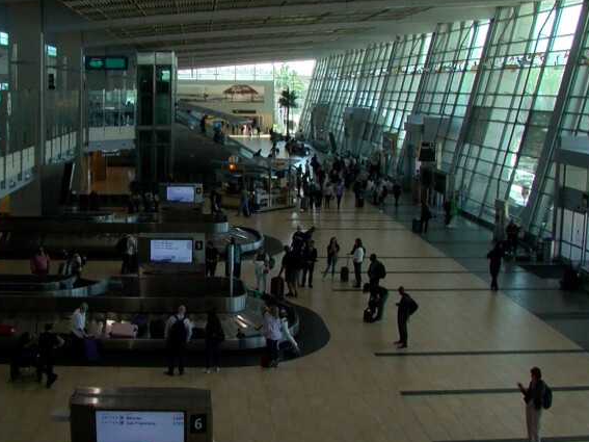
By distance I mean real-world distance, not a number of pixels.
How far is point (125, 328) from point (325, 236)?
12.9 m

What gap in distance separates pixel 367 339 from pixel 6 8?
17.8 meters

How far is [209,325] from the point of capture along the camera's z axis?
12.7 m

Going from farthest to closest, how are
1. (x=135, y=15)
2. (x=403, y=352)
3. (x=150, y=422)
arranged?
1. (x=135, y=15)
2. (x=403, y=352)
3. (x=150, y=422)

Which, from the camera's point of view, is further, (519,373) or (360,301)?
(360,301)

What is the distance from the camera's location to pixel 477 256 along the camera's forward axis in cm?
2366

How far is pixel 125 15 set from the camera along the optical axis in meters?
27.8

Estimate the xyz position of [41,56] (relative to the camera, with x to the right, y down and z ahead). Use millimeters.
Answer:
(-7604, -4925, 25100)

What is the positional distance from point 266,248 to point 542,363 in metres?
11.4

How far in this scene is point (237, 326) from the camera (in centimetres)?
1492

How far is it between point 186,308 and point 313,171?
94.9 ft

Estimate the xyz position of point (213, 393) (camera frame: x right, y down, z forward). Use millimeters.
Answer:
(-1139, 2423, 11836)

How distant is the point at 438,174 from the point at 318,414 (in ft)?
68.7

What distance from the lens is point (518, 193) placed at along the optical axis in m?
28.2

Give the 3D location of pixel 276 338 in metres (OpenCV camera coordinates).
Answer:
(-0.27, 1.80, 12.92)

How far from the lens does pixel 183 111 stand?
51792mm

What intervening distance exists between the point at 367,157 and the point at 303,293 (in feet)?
109

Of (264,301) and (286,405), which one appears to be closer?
(286,405)

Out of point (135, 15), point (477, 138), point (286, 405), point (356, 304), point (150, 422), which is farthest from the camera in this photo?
point (477, 138)

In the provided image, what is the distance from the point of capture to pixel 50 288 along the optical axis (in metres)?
15.9

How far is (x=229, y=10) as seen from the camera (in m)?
27.0

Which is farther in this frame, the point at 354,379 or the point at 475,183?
the point at 475,183

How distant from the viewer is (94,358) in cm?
1308
